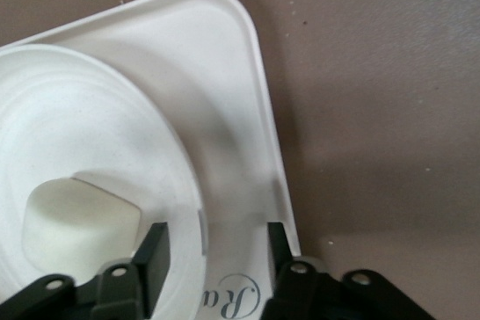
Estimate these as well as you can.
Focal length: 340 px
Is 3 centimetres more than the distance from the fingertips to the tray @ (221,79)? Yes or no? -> No.
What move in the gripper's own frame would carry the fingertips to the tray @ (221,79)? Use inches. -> Right 0.1 inches / up 3.0 inches / forward 0.9 inches.
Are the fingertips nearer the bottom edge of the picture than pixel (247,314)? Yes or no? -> No.
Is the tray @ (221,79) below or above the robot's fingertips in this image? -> Above.
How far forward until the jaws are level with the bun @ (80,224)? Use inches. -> 0.3 inches.
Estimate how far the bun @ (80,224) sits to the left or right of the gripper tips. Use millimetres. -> Left 70 millimetres.
